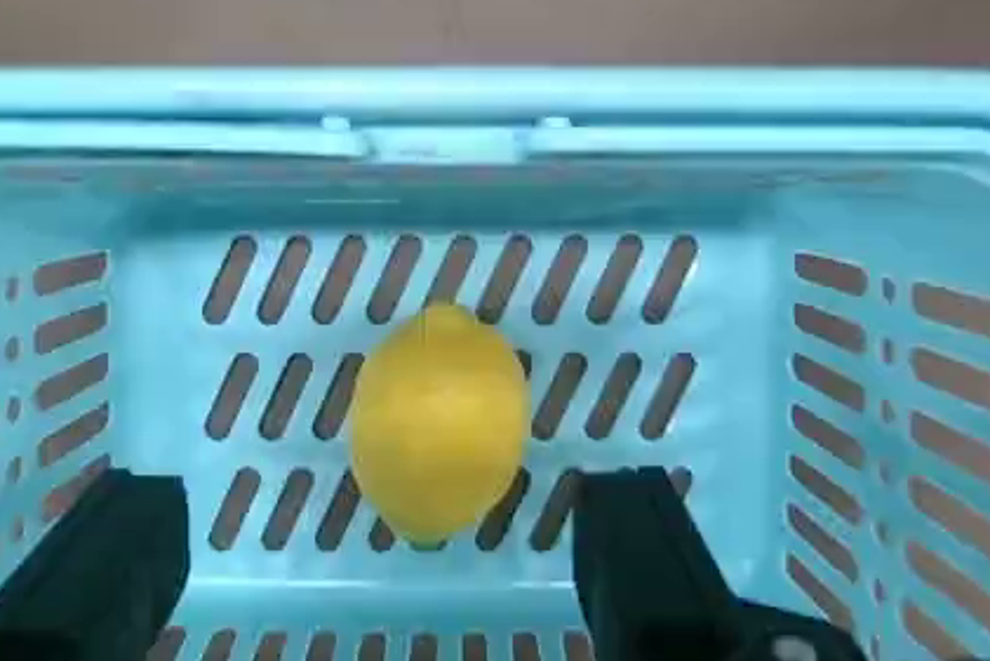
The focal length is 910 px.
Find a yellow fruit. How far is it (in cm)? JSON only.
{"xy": [440, 415], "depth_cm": 30.6}
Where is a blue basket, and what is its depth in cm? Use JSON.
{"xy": [878, 304], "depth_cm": 28.3}
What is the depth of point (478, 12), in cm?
35.8
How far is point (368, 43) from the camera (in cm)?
35.9
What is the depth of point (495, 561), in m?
0.368
